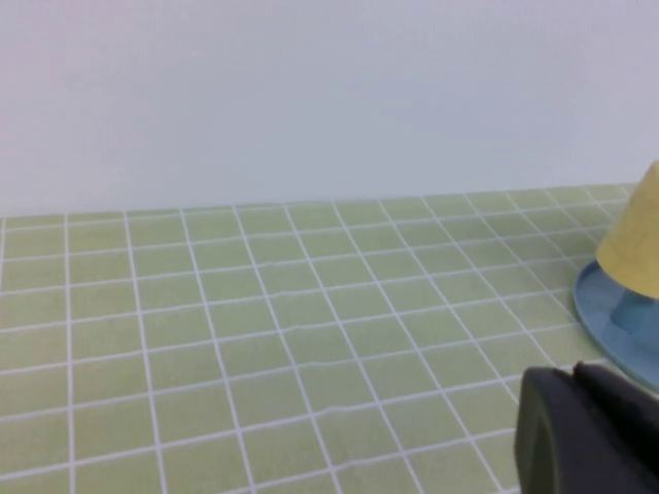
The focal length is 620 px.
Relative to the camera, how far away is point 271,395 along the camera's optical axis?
398 mm

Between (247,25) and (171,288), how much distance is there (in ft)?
0.66

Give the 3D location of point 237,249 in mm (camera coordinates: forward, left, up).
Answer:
(513, 70, 5)

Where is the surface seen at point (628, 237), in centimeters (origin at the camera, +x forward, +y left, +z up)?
(45.5, -22.1, 1.3)

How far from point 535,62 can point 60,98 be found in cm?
39.5

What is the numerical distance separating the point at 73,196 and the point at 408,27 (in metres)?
0.30

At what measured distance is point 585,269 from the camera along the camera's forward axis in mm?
549

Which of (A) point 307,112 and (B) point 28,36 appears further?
(A) point 307,112

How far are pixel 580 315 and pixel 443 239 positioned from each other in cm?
13.4

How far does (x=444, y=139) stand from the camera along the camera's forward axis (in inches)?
22.96

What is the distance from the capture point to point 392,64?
51.5 cm

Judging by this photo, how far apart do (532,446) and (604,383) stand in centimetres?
1.6

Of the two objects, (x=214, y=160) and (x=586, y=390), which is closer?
(x=586, y=390)

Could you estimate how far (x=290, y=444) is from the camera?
0.37 m

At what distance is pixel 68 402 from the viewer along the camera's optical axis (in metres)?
0.37

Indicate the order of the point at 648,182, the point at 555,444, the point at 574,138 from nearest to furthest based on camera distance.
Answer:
the point at 555,444, the point at 648,182, the point at 574,138

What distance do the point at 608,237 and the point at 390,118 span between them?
0.20 metres

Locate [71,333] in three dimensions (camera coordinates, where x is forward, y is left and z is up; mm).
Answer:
(414, 165, -52)

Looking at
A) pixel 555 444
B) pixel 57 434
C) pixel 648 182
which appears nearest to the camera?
pixel 555 444

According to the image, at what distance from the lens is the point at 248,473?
35.2 cm

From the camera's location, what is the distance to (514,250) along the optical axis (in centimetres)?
57.3

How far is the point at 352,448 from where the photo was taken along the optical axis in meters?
0.38

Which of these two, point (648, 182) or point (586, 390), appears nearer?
point (586, 390)
